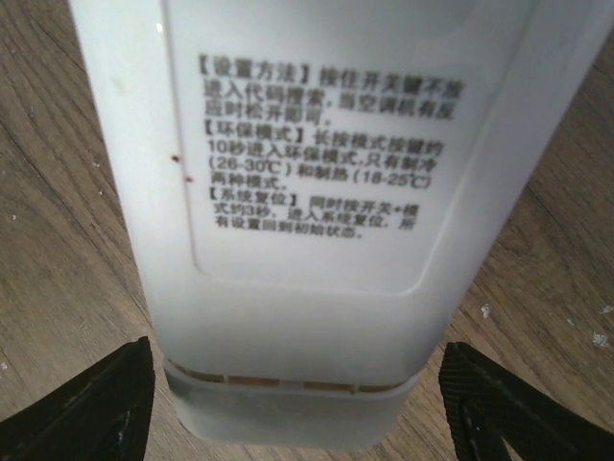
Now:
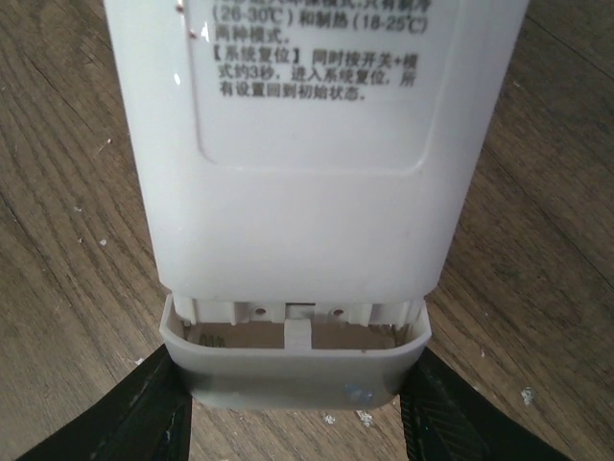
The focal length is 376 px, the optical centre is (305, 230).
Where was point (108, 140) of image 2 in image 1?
hidden
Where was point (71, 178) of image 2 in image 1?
[87, 136]
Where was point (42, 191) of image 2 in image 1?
[61, 148]
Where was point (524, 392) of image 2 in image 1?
[483, 307]
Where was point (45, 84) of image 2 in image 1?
[54, 46]
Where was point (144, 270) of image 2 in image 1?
hidden
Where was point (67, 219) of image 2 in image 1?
[87, 173]
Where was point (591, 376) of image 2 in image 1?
[535, 293]
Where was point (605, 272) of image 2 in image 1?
[551, 209]
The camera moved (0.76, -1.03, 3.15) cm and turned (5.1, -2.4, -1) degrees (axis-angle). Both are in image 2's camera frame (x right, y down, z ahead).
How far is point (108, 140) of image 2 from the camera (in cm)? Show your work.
In image 1: hidden, so can't triangulate
Estimated depth ~ 21.7 cm
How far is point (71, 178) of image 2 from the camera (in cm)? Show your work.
In image 1: (87, 136)
Lens distortion: small
With the camera's turn undone = (87, 136) rotated by (-5.1, 2.4, 1) degrees = (113, 169)
Parallax in x = 113 - 71 = 42 px
Pixels from centre = 113 - 305 = -192 px
Depth = (focal length * move right - pixels from centre * move ahead) / parallax = (376 * 0.76 - (-192) * 3.15) / 42 = (285.76 - (-604.8)) / 42 = 890.56 / 42 = 21.2 cm
